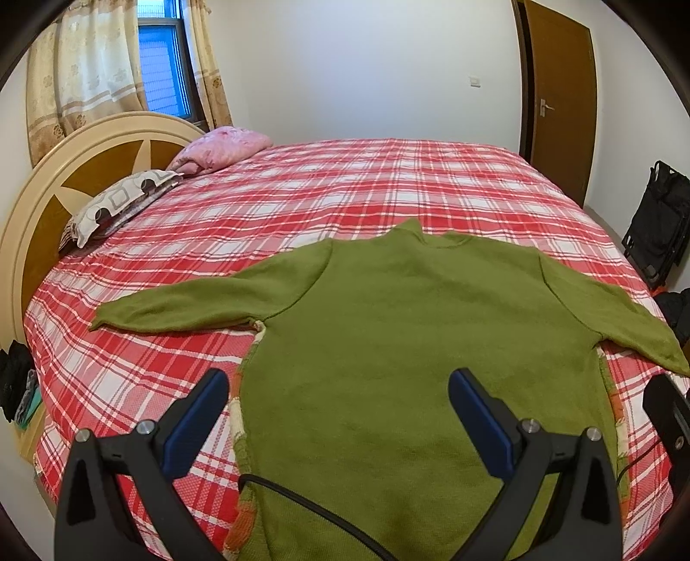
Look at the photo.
**Can you see whether the pink pillow at x=224, y=147 or the green sweater at x=406, y=345 is farther from the camera?**
That would be the pink pillow.

**Depth to point x=449, y=116, please. (in cm)**
169.0cm, roughly.

**Point x=264, y=266 and point x=179, y=223: which one is nearer to the camera?**
I'd say point x=264, y=266.

**What's the distance from my viewpoint to the bed at x=380, y=181 (cm)?**
It's about 62.9cm away.

**Does the camera see point x=348, y=309 at a greater distance than point x=236, y=100?**
No.

**Along the camera's depth axis, how much farther is point x=494, y=250 than point x=284, y=508 (cm)?**
Around 19.9cm, I think.

